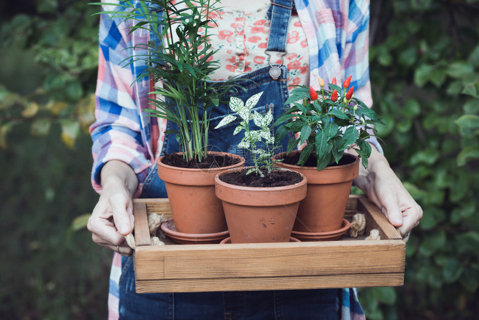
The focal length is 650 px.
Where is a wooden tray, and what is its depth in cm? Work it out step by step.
Position in the image: (269, 260)
Opposite edges: (136, 262), (403, 257)
Apparent size = √((403 − 136)² + (262 − 257)²) = 267 px
Physical size ≈ 36.1 cm
Distance = focal length × physical size / apparent size = 650 × 36.1 / 267 = 87.9 cm
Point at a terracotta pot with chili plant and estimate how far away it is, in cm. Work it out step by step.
Position in the image: (325, 150)
Opposite edges: (318, 236), (334, 78)
Apparent size = √((334 − 318)² + (236 − 78)²) = 159 px
Physical size ≈ 23.4 cm
Distance = focal length × physical size / apparent size = 650 × 23.4 / 159 = 95.7 cm
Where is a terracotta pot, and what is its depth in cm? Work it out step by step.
Position in the image: (260, 211)
Opposite edges: (223, 207), (296, 213)
Apparent size = √((296 − 223)² + (213 − 207)²) = 73 px
Physical size ≈ 10.1 cm
Distance = focal length × physical size / apparent size = 650 × 10.1 / 73 = 89.9 cm
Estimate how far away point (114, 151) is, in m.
1.12
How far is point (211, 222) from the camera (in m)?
0.97
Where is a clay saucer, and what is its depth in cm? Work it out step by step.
Position in the image: (229, 240)
Opposite edges: (219, 242), (298, 240)
Apparent size = √((298 − 219)² + (242 − 240)²) = 79 px
Physical size ≈ 11.8 cm
Distance = focal length × physical size / apparent size = 650 × 11.8 / 79 = 97.1 cm
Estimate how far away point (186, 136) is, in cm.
99.0
